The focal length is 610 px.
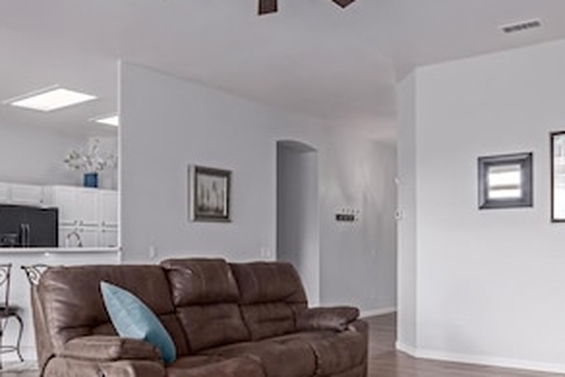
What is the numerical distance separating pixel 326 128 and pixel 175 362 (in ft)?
20.2

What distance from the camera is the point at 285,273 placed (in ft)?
16.1

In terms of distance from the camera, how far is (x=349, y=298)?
30.8ft

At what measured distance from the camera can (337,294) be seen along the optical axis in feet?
30.1

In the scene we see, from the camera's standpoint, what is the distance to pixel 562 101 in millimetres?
5389

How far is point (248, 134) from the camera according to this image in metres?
7.73

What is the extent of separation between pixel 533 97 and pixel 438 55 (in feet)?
3.21

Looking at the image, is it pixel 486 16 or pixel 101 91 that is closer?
pixel 486 16

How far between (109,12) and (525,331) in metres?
4.46

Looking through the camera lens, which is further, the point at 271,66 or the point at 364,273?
the point at 364,273

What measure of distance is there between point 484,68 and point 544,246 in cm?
180

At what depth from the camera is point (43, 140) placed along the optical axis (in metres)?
9.47

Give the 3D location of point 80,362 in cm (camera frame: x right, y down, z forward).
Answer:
(-105, 92, 318)

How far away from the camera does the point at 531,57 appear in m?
5.61

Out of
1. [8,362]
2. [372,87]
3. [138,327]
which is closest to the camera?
[138,327]

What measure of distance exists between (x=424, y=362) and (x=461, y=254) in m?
1.11

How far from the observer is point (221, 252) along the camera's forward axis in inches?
283

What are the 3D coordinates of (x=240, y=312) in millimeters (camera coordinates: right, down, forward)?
(-298, 910, 4406)

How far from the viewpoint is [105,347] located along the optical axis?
3.05 meters

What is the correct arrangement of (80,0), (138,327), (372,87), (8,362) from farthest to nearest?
(372,87) > (8,362) > (80,0) > (138,327)

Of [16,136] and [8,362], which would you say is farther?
[16,136]

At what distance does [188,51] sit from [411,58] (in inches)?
84.1

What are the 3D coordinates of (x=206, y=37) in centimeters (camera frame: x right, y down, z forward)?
(-66, -130, 555)
